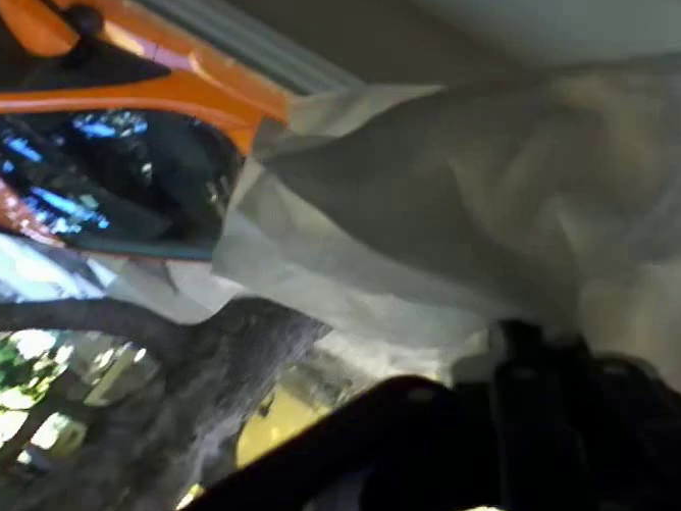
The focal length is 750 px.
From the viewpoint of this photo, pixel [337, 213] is 0.151m away.
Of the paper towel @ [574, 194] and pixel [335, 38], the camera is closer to the paper towel @ [574, 194].
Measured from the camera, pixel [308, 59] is 0.329m away.
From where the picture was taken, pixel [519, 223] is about 0.143m away.
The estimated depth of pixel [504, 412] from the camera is 0.111m.
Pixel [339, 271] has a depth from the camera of 0.153m.
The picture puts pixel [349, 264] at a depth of 0.152m.
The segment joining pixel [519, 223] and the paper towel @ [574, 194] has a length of 0.012m.
